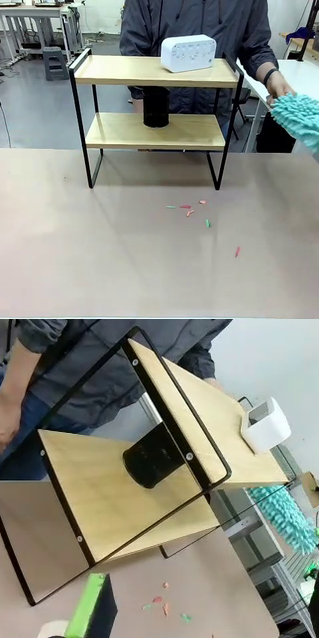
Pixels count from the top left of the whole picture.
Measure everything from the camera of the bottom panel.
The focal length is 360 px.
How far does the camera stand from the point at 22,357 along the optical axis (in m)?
0.608

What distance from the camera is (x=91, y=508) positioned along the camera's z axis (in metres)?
0.476

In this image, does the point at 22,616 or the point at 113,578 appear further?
the point at 113,578

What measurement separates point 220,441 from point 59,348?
424 mm

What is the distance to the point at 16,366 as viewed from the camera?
0.617 m

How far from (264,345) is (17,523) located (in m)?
2.832

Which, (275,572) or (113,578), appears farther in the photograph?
(275,572)

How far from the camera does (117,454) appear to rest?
23.73 inches

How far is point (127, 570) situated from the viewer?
2.320 ft

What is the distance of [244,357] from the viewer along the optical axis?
9.713 ft

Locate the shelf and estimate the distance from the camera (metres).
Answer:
(103, 492), 0.518 metres

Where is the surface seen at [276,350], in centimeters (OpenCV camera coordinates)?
(104.3, -116.4, 298.3)

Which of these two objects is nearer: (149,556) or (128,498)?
(128,498)

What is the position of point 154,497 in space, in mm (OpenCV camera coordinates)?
(-8, 33, 621)

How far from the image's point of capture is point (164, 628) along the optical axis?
0.684m

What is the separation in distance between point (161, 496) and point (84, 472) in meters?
0.176

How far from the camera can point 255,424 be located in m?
0.536

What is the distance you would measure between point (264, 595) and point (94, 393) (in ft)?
7.739
